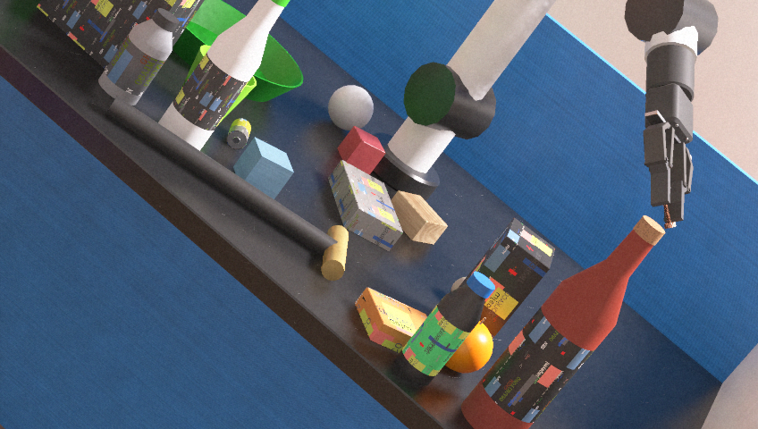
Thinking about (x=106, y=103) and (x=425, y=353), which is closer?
(x=425, y=353)

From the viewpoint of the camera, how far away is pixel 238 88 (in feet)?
6.315

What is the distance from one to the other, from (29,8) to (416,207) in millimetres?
574

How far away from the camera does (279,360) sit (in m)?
2.795

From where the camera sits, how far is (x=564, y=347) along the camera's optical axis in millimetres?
1774

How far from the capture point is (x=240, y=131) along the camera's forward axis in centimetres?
205.6

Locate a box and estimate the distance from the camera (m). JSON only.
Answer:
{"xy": [388, 319], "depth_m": 1.849}

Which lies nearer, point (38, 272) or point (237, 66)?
point (237, 66)

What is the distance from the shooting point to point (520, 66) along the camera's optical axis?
258.8cm

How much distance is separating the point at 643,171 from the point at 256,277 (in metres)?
0.927

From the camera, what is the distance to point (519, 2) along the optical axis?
2.255 meters

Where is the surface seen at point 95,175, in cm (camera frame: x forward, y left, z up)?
(285.3, 49.6, 6.8)

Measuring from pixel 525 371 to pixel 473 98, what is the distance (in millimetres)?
618

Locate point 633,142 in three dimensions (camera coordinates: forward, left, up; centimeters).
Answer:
(255.0, -39.7, 11.2)

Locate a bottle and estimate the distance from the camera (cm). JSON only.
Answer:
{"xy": [444, 330], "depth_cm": 179.9}

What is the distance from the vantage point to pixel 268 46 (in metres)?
2.402

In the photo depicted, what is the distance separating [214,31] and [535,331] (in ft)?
2.733

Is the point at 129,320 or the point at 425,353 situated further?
the point at 129,320

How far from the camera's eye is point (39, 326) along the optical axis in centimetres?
293.3
